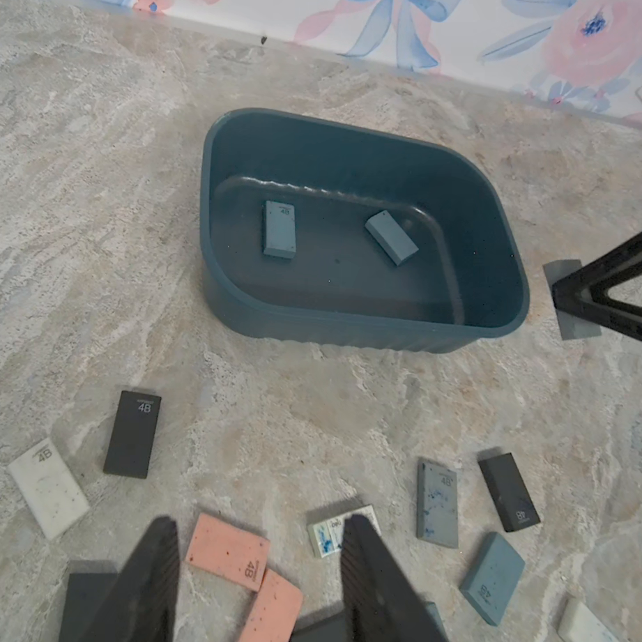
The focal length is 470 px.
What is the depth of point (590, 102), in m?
0.66
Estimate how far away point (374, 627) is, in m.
0.07
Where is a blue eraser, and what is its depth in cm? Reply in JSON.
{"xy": [493, 578], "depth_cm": 29.4}
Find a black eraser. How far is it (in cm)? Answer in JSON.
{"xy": [140, 406], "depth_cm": 28.5}
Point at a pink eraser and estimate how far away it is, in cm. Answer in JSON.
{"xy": [228, 551], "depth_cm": 26.1}
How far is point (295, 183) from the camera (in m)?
0.41
